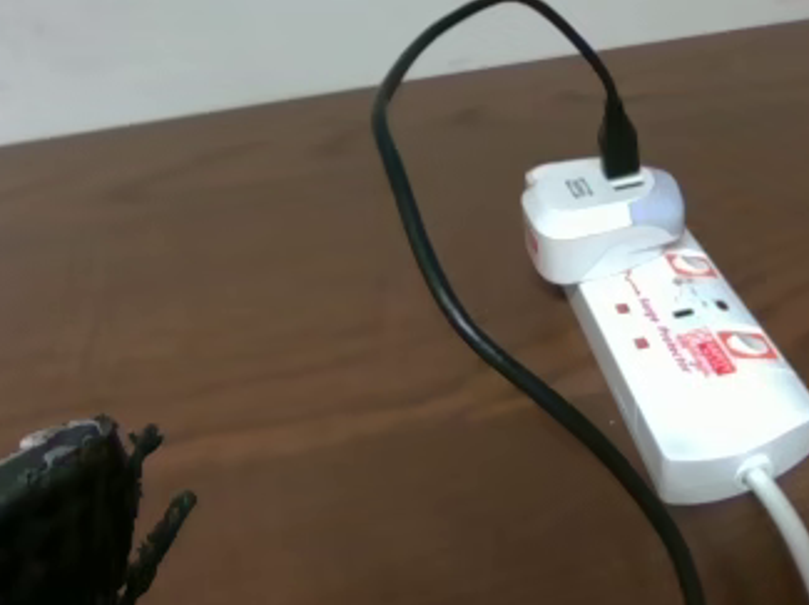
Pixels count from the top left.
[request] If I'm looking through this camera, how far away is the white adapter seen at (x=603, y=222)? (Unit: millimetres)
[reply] 341
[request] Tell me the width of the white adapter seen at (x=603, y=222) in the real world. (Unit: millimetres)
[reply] 68
